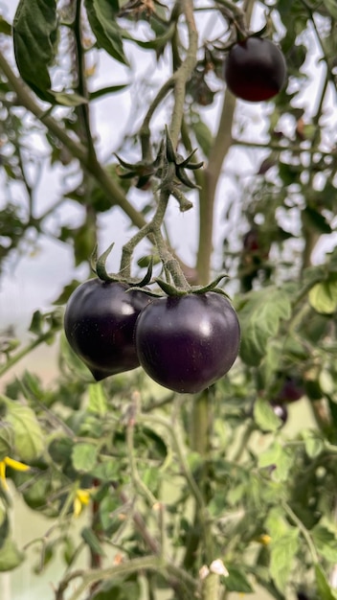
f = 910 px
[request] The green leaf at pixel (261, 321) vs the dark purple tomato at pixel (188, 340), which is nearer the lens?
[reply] Pretty sure it's the dark purple tomato.
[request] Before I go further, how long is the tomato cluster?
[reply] close to 8.5 cm
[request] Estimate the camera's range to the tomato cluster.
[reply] Somewhere near 43.1 cm.
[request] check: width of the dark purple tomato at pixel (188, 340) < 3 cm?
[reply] no
